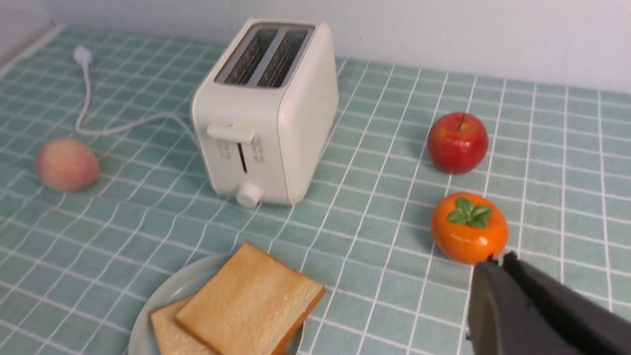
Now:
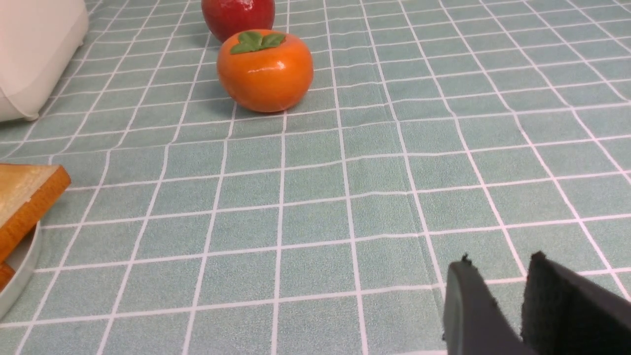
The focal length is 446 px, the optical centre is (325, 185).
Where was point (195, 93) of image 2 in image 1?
[406, 215]
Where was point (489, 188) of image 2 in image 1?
out of view
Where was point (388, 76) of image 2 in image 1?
[567, 253]
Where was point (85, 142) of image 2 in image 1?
[326, 239]
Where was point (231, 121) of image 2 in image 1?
[430, 257]
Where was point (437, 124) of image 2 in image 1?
hidden
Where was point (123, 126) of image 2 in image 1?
[353, 232]
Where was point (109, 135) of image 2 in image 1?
[343, 238]
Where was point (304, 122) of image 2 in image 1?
hidden
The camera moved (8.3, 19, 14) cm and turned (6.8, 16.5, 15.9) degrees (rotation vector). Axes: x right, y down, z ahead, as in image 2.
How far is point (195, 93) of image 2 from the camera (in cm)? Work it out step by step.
Same point in image 1: (406, 215)
Lens distortion: small
With the camera's turn undone = (406, 215) rotated by (-6.8, -16.5, -15.9) degrees = (291, 262)
Disparity in y = 262 − 93 = 169 px
Pixels from centre = 262 − 185 = 77 px
Depth = (focal length × move down − pixels from centre × move ahead) ÷ disparity = (446 × 19 − 77 × 14) ÷ 169 = (8474 − 1078) ÷ 169 = 7396 ÷ 169 = 43.8 cm
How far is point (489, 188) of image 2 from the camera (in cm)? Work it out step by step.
Same point in image 1: out of view, so can't triangulate
Depth by eye ≈ 30.6 cm
